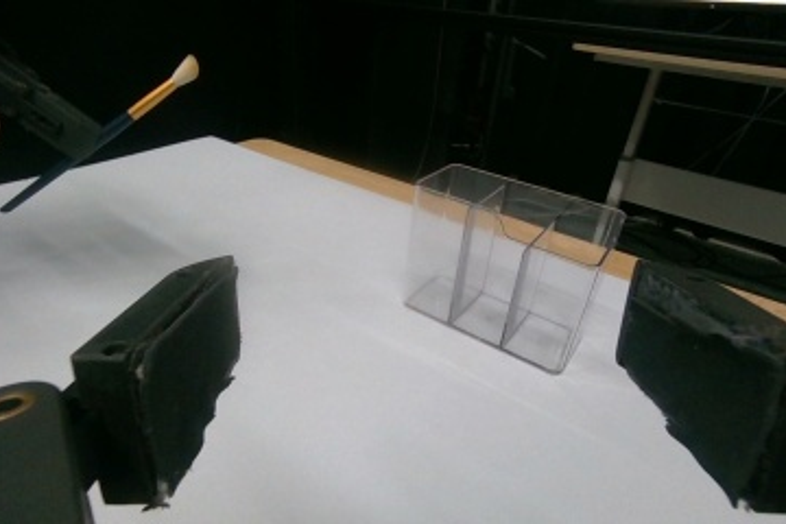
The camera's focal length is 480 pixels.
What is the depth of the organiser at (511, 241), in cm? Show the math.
Physical size ≈ 12.5 cm
Opposite edges: (414, 226), (593, 294)
Size in pixels = sqrt((593 - 414)^2 + (294 - 226)^2) = 191 px
Depth = focal length * physical size / size in pixels = 480 * 12.5 / 191 = 31.4 cm
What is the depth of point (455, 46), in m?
1.469
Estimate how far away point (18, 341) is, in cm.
30.9
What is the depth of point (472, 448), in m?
0.262
